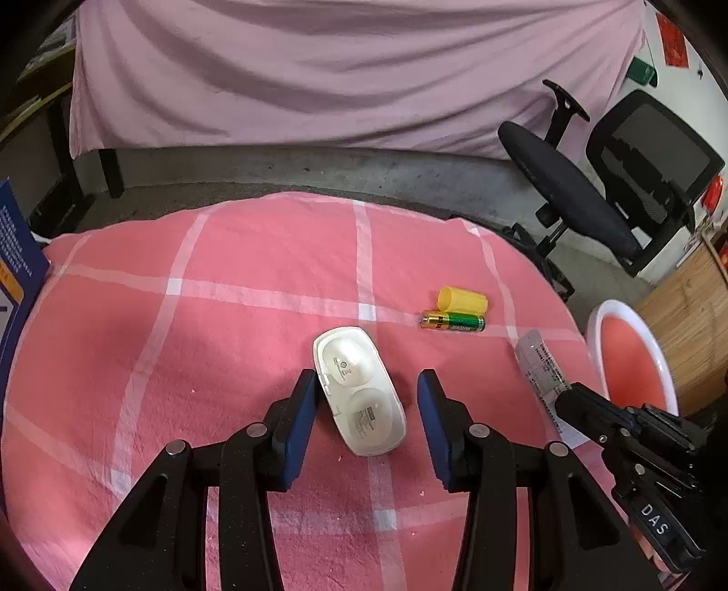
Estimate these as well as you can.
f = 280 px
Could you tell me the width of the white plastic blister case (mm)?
28 millimetres
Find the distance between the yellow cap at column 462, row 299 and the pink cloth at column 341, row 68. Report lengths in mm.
750 millimetres
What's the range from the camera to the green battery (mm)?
151 millimetres
